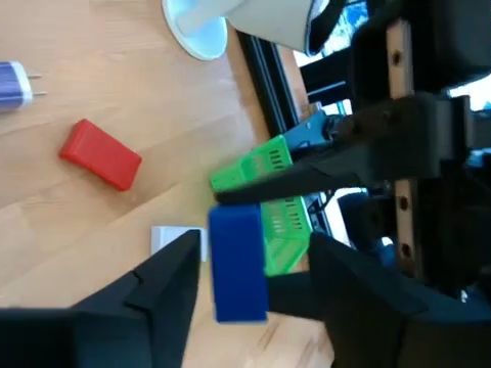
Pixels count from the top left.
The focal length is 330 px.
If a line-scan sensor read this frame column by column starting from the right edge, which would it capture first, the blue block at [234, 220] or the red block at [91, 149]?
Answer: The blue block.
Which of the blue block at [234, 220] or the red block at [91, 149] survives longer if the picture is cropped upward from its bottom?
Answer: The red block.
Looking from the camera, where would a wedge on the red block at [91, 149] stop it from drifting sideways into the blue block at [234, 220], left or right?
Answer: Right.
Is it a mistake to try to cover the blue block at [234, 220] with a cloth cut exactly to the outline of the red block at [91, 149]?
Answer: No.
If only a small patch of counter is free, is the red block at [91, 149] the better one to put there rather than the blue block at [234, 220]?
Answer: No.
